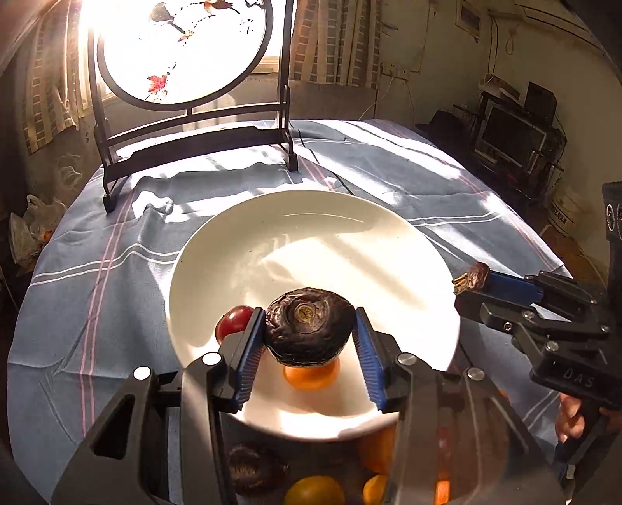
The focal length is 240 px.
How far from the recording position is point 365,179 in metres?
0.397

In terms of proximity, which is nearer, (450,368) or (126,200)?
(450,368)

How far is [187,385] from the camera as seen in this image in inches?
2.46

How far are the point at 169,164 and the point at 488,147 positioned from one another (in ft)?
5.524

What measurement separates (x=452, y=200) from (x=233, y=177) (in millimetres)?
396

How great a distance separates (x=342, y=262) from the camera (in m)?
0.245

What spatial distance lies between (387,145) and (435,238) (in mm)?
355

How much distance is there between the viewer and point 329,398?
5.83 inches

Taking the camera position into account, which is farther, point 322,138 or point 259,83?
point 259,83

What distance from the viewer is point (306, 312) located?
117mm

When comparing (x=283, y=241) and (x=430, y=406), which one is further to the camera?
(x=283, y=241)

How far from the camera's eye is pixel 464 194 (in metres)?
0.396

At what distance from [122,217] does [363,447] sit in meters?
0.401

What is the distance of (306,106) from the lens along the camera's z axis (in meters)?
0.948

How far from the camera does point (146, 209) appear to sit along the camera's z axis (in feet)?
0.899

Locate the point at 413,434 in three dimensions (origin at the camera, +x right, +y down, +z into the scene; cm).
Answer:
(2.7, 4.6, 4.4)

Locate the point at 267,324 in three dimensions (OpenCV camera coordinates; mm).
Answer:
(-21, 34, 115)

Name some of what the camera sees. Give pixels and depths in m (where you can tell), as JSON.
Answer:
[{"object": "red fruit", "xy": [233, 324], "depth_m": 0.144}, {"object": "dark wrinkled passion fruit", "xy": [308, 324], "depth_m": 0.112}, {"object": "dark stand", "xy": [186, 128]}, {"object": "white plate", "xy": [350, 241], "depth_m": 0.264}]
